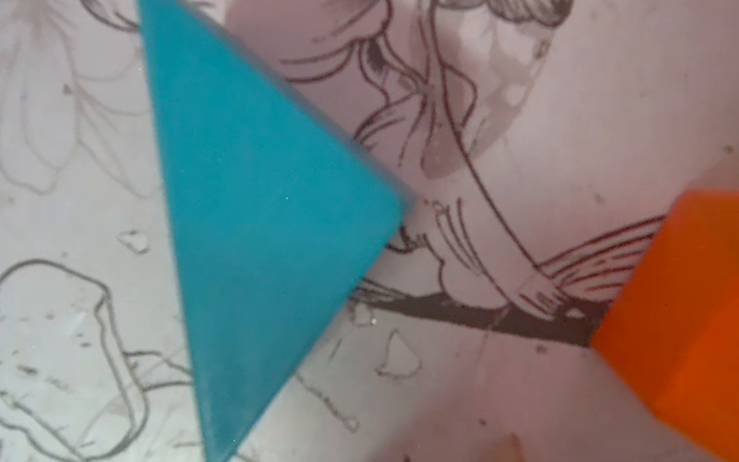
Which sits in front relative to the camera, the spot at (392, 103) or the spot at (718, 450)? Looking at the spot at (392, 103) and the spot at (718, 450), what sits nearer the lens is the spot at (718, 450).
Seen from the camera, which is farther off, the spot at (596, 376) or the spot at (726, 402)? Out of the spot at (596, 376) and the spot at (726, 402), the one further from the camera is the spot at (596, 376).
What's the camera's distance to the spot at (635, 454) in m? From where the picture was taken, the spot at (635, 454) is about 0.094 m away.
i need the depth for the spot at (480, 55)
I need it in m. The spot at (480, 55) sits 0.091 m from the camera.
